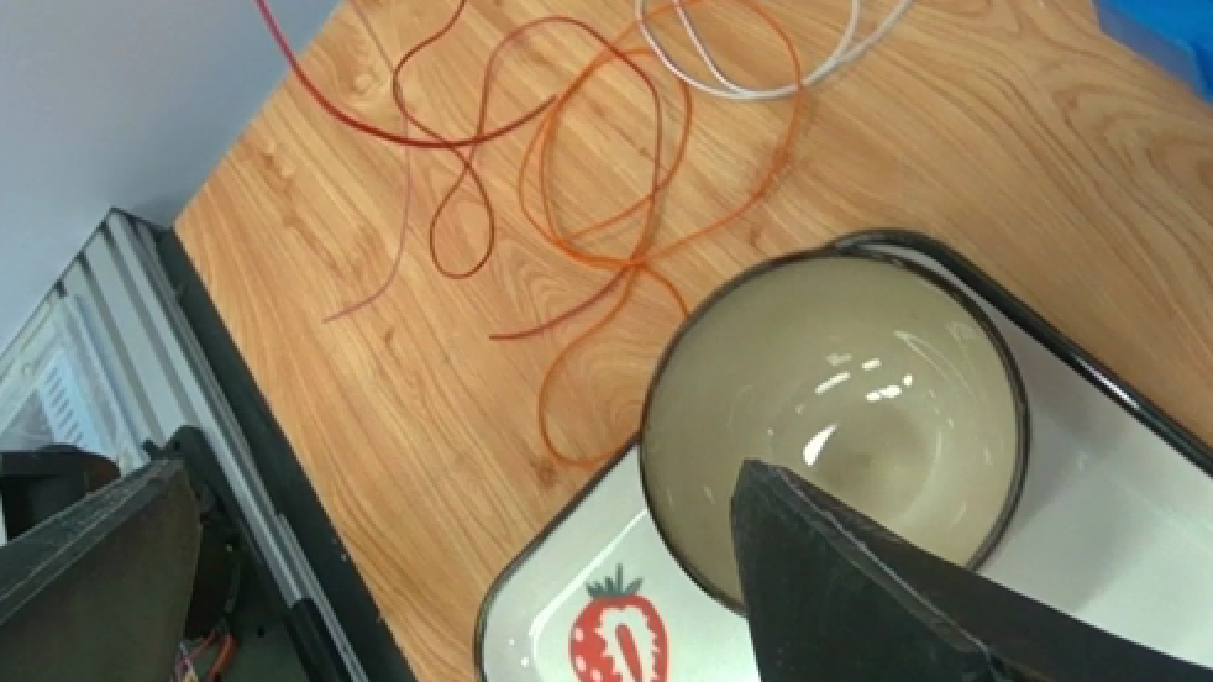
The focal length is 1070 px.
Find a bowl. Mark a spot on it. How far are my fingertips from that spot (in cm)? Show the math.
Where the fingertips would meet: pixel (461, 481), depth ≈ 14.9 cm
Bowl: pixel (833, 374), depth ≈ 39.6 cm
Forward = object depth - fingertip depth = 39.6 - 14.9 = 24.7 cm
Right of the fingertips ≈ 13.8 cm
Down from the fingertips ≈ -1.1 cm
Total distance = √(forward² + right² + down²) = √(24.7² + 13.8² + (-1.1)²) = 28.3 cm
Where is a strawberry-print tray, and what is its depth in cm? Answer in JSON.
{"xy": [1154, 547], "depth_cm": 34.2}
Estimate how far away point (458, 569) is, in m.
0.51
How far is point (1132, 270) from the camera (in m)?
0.37
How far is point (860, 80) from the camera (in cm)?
44.8
